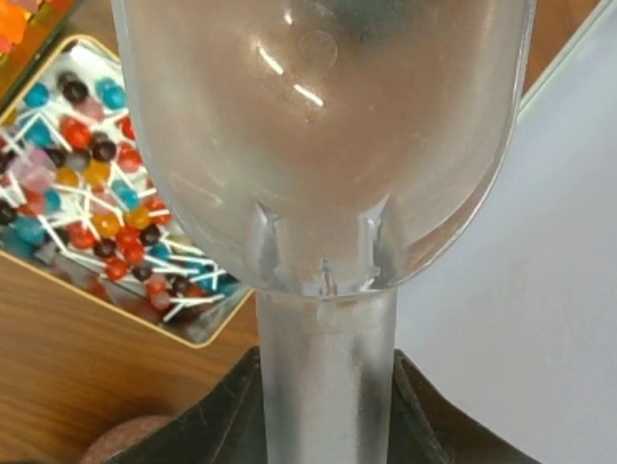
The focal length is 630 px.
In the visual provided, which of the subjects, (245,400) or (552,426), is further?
(552,426)

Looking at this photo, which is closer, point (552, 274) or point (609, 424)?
point (609, 424)

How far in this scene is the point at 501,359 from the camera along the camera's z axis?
0.52 m

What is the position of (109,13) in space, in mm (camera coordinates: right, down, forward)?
(-107, -118, 354)

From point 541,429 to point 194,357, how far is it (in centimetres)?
27.7

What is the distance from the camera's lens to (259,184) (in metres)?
0.10

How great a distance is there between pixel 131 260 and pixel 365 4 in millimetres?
344

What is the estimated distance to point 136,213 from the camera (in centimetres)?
39.6

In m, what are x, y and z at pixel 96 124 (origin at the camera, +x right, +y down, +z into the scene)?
(-0.117, -0.059, 0.359)

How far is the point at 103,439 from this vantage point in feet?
1.45

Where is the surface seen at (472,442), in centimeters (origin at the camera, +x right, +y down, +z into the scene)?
(2.3, 3.0, 8.6)

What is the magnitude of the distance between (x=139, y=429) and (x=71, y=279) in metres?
0.12

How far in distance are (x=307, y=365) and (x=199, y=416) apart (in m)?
0.02

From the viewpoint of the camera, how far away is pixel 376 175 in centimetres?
10.0

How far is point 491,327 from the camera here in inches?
21.15

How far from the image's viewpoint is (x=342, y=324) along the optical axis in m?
0.11

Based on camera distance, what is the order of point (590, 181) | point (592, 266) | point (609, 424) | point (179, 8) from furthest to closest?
1. point (590, 181)
2. point (592, 266)
3. point (609, 424)
4. point (179, 8)

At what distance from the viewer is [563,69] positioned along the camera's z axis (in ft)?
1.99

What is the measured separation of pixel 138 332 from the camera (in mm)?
454

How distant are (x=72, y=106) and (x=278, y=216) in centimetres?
28.1

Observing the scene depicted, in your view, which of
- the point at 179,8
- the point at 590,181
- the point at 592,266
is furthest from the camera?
the point at 590,181

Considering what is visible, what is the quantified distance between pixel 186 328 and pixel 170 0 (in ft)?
1.22

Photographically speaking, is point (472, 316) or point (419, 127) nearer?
point (419, 127)
